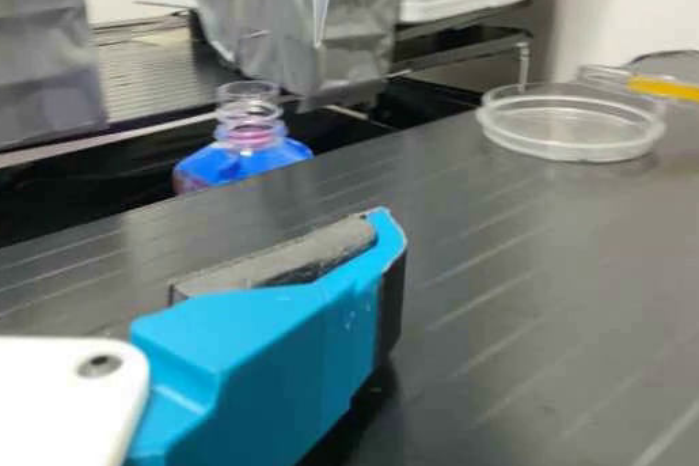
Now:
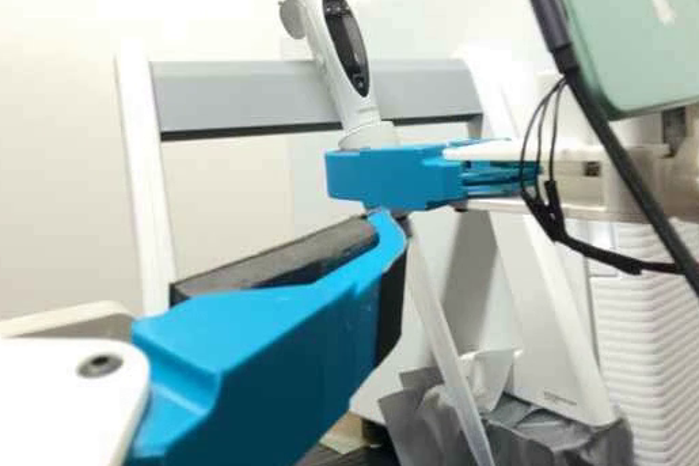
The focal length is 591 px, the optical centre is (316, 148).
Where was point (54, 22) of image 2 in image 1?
out of view
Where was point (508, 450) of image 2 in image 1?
out of view
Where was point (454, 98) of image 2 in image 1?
out of view
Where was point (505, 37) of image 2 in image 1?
out of view
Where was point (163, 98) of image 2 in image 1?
out of view
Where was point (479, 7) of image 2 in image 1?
out of view
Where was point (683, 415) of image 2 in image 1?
out of view
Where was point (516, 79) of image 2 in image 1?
out of view
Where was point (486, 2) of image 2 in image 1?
out of view
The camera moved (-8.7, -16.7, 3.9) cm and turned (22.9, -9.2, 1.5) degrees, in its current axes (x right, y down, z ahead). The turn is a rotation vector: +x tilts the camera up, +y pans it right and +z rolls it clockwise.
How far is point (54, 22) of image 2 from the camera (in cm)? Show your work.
Same point in image 1: out of view, so can't triangulate
Depth by eye ~ 92.3 cm
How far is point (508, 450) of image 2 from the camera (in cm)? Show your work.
Same point in image 1: out of view, so can't triangulate
Depth by eye ~ 40.3 cm
